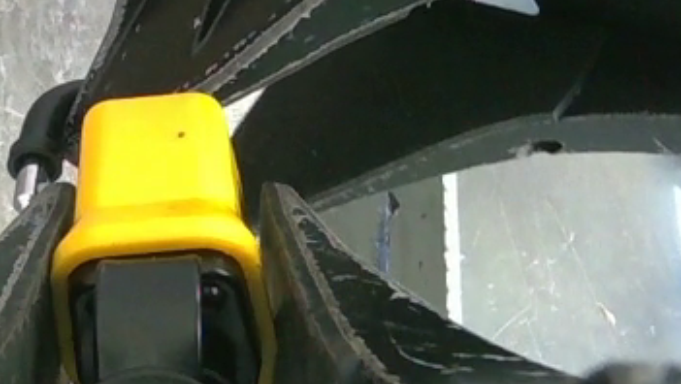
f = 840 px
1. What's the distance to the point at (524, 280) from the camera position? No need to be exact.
Close to 53 cm.
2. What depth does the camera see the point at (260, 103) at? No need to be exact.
Somewhere near 21 cm.
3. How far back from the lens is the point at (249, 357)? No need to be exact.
11 cm from the camera.
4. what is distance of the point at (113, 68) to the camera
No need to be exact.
I'd estimate 16 cm.
